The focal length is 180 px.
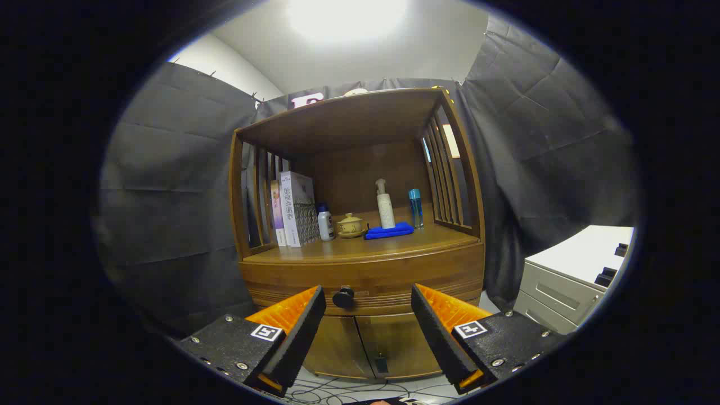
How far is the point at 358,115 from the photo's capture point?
1.357 ft

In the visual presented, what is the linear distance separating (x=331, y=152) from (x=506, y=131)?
40.39 inches

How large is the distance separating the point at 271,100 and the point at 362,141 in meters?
1.29

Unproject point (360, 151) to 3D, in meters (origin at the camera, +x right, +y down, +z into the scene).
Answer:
(-0.013, -0.257, 0.671)

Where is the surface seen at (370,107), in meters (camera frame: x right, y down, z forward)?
(0.016, -0.280, 0.377)

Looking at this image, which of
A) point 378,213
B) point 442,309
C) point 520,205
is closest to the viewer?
point 442,309

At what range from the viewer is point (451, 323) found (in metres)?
0.08

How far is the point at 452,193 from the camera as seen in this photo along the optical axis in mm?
435

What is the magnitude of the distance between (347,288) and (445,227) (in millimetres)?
350

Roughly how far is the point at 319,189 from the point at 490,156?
1.05 metres

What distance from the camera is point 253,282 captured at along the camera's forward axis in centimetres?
34.6

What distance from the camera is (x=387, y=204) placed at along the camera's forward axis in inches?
22.88

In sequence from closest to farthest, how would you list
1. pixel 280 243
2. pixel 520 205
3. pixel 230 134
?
1. pixel 280 243
2. pixel 520 205
3. pixel 230 134

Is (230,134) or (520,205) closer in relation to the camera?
(520,205)

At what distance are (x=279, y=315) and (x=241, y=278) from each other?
3.284 feet

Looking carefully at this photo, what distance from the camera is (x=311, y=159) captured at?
0.69 metres

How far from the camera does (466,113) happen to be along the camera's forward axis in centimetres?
104.8

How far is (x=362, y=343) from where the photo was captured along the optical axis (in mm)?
306

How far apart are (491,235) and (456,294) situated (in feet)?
3.19

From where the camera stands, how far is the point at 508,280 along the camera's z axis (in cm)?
79.8

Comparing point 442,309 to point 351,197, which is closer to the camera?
point 442,309

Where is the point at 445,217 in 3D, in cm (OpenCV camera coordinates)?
(24.9, 2.9, 52.6)

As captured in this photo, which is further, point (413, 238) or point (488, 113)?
point (488, 113)
